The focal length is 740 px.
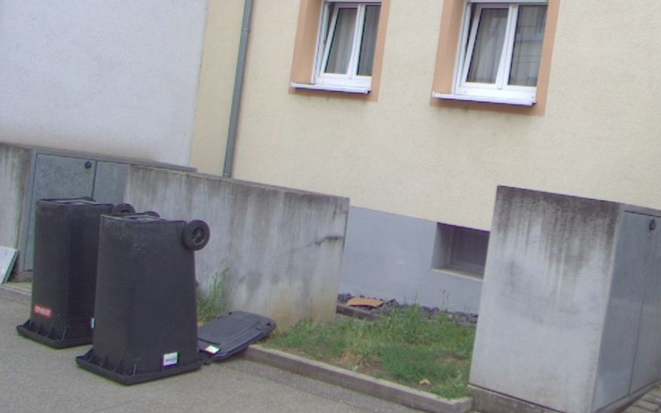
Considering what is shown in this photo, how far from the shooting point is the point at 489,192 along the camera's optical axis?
24.7 feet

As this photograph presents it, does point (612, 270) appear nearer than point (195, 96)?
Yes

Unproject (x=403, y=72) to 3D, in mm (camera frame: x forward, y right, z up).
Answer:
(8308, 829, 1434)

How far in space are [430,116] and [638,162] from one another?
238 centimetres

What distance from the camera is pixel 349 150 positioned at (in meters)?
8.79

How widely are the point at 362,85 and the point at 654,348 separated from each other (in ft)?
16.3

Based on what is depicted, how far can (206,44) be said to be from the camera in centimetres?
1047

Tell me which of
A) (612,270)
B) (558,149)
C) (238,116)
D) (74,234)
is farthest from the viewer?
(238,116)

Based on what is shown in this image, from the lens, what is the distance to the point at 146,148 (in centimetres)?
1008

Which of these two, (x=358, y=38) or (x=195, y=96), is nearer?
(x=358, y=38)

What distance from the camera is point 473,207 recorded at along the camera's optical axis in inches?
301

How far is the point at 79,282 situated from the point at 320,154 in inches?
153

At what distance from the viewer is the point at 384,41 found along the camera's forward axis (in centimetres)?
853

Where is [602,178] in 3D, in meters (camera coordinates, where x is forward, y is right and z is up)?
(6.73, 2.57, 0.26)

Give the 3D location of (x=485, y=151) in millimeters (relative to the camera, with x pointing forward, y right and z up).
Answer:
(7603, 1613, 553)

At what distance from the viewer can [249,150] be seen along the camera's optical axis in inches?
387

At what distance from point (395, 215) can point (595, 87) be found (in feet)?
8.51

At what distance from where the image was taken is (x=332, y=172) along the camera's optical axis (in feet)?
29.3

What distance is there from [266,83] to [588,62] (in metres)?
4.28

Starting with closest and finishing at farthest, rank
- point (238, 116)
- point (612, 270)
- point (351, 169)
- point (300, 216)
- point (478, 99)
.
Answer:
point (612, 270) → point (300, 216) → point (478, 99) → point (351, 169) → point (238, 116)

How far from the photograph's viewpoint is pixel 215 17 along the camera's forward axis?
1039 cm

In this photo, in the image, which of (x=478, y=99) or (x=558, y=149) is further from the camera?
(x=478, y=99)

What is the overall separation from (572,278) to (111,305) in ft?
9.61
